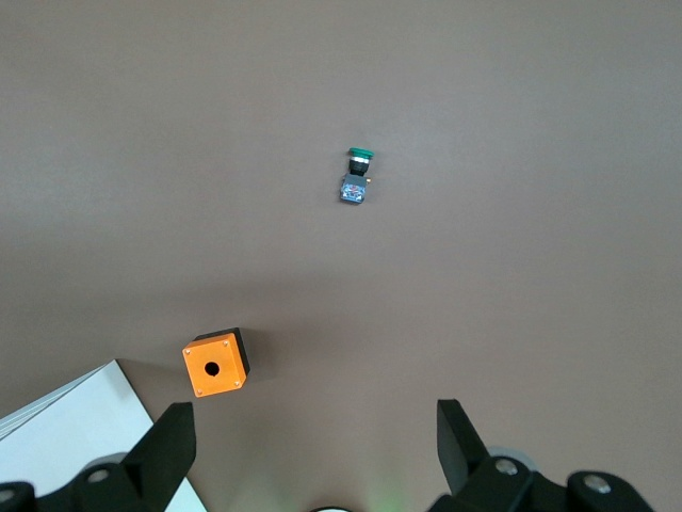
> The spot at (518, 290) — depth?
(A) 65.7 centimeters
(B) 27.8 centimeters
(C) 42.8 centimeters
A
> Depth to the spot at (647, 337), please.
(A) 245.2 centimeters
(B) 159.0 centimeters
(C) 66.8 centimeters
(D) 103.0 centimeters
C
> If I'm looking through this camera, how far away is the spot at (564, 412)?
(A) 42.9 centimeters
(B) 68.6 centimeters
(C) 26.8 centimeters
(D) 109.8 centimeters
B
